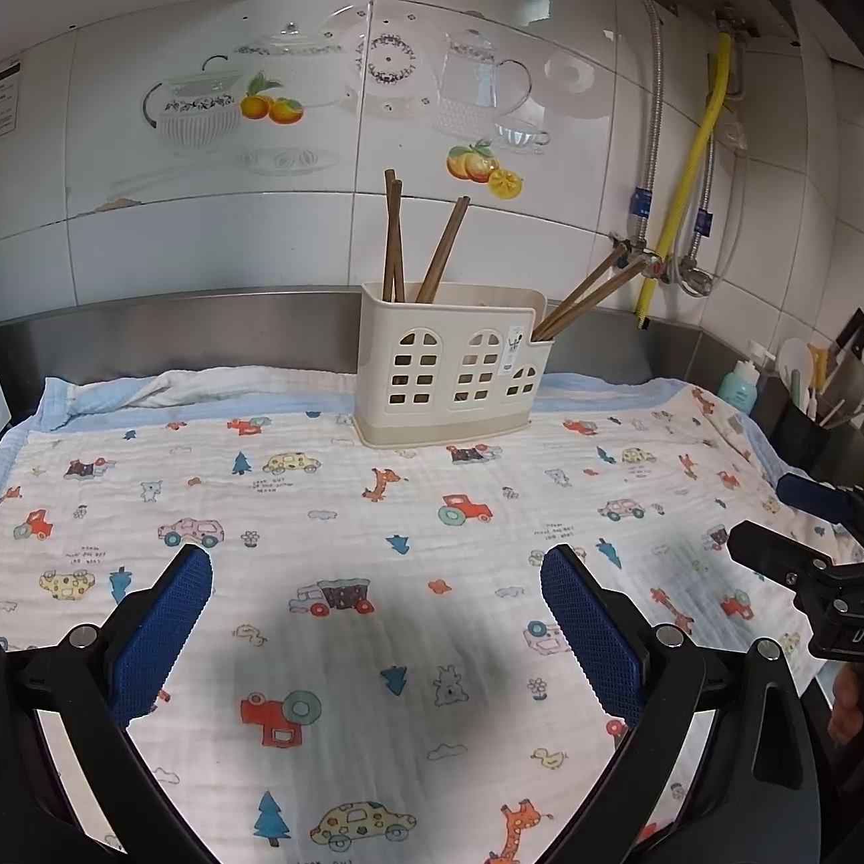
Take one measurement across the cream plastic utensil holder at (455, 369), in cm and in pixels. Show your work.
True size ≈ 15.8 cm
Edges: (449, 443), (458, 283)
Size in pixels = sqrt((458 - 449)^2 + (443 - 283)^2) = 160 px
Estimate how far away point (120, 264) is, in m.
0.368
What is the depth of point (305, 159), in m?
0.355
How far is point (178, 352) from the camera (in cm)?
41.9
